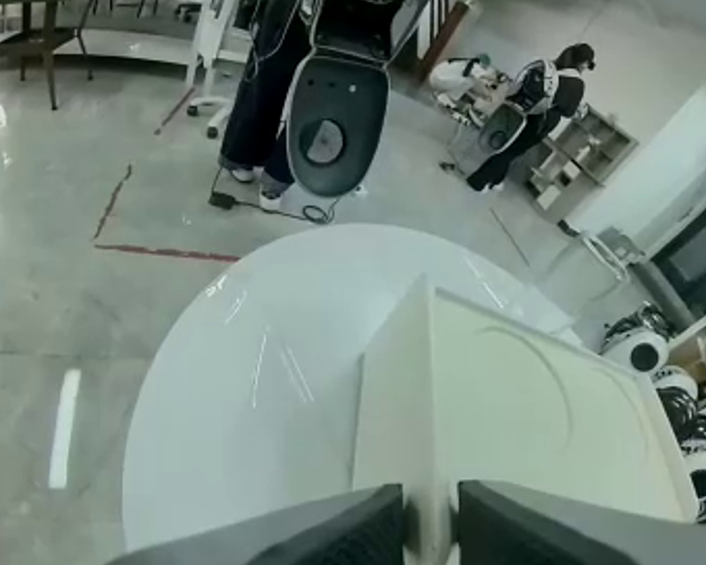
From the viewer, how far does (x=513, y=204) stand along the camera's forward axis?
283.0 cm

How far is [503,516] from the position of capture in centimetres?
6.7

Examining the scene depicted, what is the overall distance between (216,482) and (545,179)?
3920 millimetres

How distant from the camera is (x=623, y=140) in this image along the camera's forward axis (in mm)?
2402

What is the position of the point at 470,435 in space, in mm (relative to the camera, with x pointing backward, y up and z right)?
(-124, -69, 51)

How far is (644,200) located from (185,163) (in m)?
4.35

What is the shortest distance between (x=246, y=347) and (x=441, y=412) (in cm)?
13.6

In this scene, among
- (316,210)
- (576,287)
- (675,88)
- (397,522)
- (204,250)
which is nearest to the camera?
(397,522)

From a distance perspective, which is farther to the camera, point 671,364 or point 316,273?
point 671,364

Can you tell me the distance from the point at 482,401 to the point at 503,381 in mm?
21

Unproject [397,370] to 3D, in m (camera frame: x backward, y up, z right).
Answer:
(-0.158, -0.046, 0.022)

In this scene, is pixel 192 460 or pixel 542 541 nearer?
pixel 542 541

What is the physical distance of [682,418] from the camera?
0.95m

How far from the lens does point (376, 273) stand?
0.970 ft

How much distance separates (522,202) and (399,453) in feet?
11.37

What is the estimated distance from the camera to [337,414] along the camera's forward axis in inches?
7.59

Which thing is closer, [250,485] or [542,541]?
[542,541]

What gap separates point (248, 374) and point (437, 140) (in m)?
3.45

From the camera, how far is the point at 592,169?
105.51 inches

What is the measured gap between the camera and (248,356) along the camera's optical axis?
0.656ft

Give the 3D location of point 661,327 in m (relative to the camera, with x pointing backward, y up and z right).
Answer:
(-1.534, -0.246, 2.142)

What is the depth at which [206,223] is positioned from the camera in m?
1.25

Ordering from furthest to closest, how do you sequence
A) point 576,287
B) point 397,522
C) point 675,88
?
point 675,88
point 576,287
point 397,522
